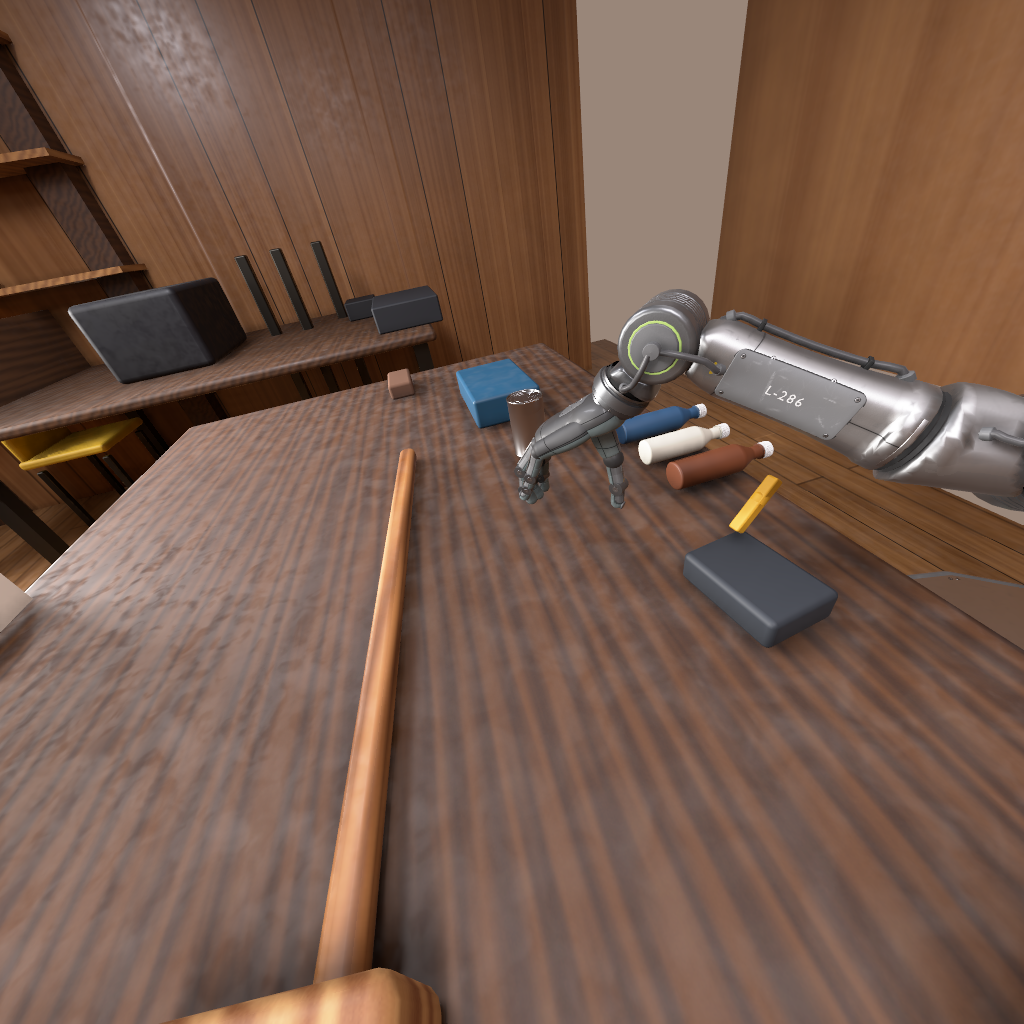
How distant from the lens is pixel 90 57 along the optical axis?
2.040 m

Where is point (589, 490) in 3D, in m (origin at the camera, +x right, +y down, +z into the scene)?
(0.147, -0.041, 0.770)

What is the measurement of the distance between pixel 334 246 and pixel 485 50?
1427 millimetres

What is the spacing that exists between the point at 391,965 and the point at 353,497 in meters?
0.738

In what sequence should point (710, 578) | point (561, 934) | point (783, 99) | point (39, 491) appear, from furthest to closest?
point (39, 491)
point (783, 99)
point (710, 578)
point (561, 934)

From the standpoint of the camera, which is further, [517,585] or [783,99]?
[783,99]

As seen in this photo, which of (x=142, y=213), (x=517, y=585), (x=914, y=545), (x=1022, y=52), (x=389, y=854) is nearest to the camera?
(x=389, y=854)

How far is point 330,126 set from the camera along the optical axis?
7.840 feet

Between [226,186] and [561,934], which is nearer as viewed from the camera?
[561,934]

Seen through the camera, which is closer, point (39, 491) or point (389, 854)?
point (389, 854)

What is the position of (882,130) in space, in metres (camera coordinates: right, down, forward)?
(2.132, -2.195, 2.340)

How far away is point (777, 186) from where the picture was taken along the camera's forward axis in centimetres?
302.9

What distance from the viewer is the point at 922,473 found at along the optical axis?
0.327m

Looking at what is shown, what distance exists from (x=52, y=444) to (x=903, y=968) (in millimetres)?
3927

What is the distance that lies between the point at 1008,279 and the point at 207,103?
4.278 meters

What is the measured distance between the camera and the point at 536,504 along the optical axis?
0.761m

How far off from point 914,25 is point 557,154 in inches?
74.12

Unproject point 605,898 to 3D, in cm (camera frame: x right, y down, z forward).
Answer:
(7.4, 30.5, 32.0)

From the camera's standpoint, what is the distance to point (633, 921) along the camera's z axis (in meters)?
0.308

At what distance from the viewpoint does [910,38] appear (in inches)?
83.54

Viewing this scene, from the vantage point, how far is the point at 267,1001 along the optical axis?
0.229m

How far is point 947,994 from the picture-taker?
0.853 feet

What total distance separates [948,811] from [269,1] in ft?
12.222
